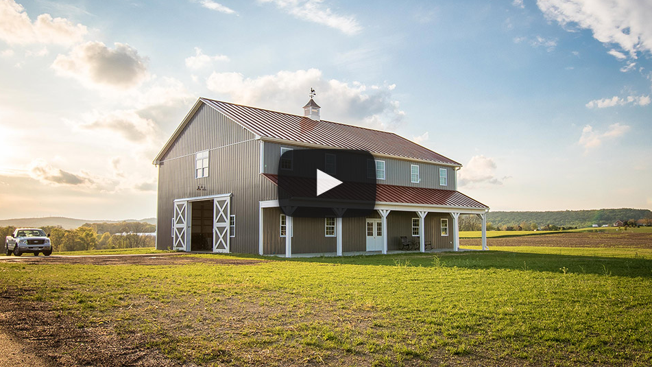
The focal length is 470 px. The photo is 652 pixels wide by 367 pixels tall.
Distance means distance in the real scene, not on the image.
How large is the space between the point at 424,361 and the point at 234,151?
67.1 ft

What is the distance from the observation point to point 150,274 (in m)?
13.1

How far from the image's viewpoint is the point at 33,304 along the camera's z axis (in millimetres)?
8858

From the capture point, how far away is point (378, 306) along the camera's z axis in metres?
8.37

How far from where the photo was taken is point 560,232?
62.7 meters

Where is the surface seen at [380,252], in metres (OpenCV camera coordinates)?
(2.96, 3.79, 25.43)

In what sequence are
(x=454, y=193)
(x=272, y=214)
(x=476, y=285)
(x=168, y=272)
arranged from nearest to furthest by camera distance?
1. (x=476, y=285)
2. (x=168, y=272)
3. (x=272, y=214)
4. (x=454, y=193)

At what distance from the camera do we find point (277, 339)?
6.38 m

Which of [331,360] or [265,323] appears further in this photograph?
[265,323]

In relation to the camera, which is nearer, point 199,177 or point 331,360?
point 331,360

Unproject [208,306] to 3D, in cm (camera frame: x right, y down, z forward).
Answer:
(-214, 224, 845)

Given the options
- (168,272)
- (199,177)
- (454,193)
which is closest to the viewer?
(168,272)

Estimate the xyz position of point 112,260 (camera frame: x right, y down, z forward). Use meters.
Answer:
(-8.68, 3.13, 18.96)

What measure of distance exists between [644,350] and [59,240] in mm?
69377

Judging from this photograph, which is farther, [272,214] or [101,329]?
[272,214]

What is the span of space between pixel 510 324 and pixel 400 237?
69.2ft

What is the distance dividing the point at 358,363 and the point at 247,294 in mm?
4606

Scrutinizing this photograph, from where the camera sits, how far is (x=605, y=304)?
8.72 metres

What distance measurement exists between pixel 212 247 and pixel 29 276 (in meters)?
15.7

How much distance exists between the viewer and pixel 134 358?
584 centimetres

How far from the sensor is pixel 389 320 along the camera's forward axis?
289 inches

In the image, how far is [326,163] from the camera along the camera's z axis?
25.6 metres

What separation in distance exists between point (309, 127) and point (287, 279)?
57.7 ft
